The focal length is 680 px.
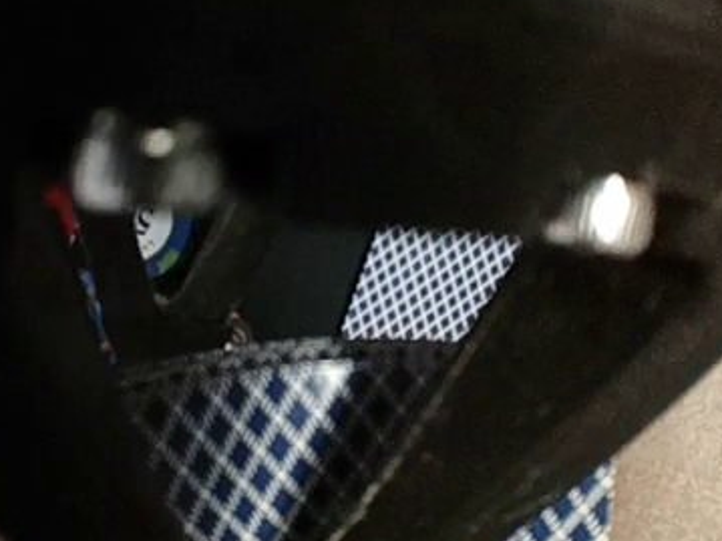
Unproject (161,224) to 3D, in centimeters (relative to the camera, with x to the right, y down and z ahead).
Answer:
(-6.2, -1.4, 20.3)

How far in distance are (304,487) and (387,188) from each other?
3.7 centimetres

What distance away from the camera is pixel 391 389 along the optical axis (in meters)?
0.06

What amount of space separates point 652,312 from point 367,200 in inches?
0.87

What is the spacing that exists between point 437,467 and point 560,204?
2.5cm

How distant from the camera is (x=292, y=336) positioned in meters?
0.20

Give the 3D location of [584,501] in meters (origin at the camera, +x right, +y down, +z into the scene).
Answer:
(0.023, 0.024, 0.064)

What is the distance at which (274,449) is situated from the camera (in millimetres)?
61

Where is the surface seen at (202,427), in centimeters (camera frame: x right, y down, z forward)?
(-1.4, 1.4, 6.0)

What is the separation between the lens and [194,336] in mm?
128

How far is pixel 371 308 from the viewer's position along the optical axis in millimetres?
193

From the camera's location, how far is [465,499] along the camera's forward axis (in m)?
0.05

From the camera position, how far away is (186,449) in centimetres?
6.0

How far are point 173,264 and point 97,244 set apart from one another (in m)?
0.09

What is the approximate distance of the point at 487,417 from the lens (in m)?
0.05

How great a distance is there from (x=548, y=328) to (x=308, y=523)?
3.1 centimetres

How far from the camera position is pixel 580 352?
0.05 m
